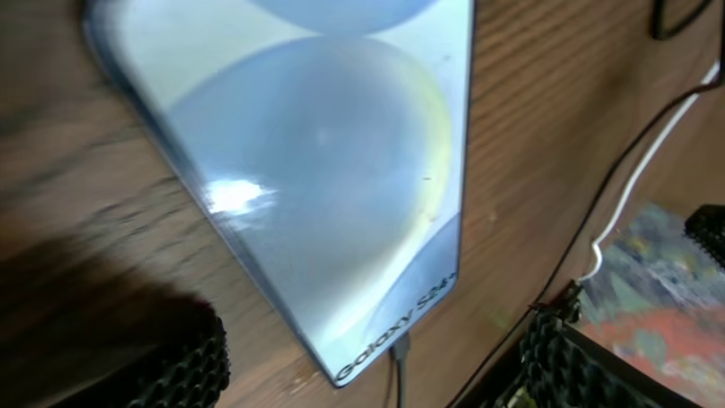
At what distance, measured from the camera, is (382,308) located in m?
0.142

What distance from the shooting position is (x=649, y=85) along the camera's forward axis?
0.280 metres

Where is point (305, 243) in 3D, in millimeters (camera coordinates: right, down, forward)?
(-15, 10, 93)

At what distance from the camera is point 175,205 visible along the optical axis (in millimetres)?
72

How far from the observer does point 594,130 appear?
24.0cm

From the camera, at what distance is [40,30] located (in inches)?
1.88

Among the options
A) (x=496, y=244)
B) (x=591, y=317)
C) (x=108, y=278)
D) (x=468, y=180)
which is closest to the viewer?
(x=108, y=278)

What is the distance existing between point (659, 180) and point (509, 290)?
60.1 centimetres

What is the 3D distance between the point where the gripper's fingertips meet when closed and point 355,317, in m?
0.036

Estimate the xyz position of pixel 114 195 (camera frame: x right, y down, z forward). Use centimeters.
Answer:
(-4.4, -0.2, 6.4)

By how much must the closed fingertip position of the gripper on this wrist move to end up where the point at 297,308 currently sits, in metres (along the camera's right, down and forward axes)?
(-0.018, -0.004, 0.010)

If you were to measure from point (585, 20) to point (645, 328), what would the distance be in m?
1.106

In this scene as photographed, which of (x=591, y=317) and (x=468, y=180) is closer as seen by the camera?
(x=468, y=180)

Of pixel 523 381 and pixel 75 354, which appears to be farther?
pixel 523 381

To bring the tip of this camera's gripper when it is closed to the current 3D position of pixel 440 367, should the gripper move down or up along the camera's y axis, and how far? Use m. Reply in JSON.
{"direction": "down", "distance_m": 0.094}

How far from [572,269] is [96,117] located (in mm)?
585

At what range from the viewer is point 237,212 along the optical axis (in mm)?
74

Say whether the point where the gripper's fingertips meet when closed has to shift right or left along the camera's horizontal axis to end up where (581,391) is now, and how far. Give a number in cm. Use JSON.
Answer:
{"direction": "right", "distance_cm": 4.4}

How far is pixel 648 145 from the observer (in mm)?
415

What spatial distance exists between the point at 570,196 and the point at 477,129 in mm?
194

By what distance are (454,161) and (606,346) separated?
4.060 ft

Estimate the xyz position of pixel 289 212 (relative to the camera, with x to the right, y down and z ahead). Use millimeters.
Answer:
(-17, 2, 83)

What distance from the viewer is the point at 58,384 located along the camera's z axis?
0.247 ft

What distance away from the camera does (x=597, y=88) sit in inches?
8.02

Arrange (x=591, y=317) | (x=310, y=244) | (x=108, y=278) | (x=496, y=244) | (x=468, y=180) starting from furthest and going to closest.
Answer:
(x=591, y=317)
(x=496, y=244)
(x=468, y=180)
(x=310, y=244)
(x=108, y=278)

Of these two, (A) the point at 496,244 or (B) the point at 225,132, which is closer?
(B) the point at 225,132

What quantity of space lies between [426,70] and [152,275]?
3.01 inches
